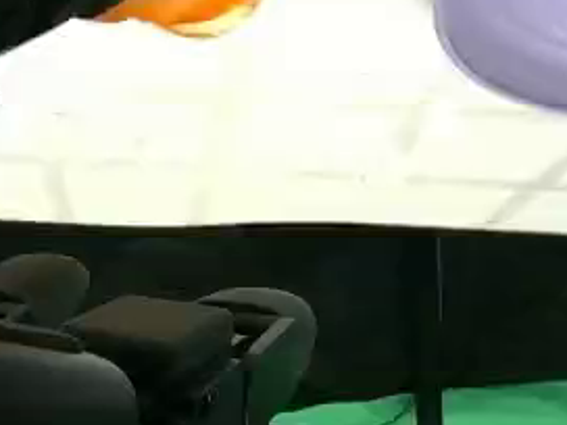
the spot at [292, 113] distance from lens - 371 mm.
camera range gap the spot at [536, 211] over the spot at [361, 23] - 205 mm.
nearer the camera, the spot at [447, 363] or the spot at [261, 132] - The spot at [261, 132].
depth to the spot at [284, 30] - 302 mm.
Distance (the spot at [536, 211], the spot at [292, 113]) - 199 mm.
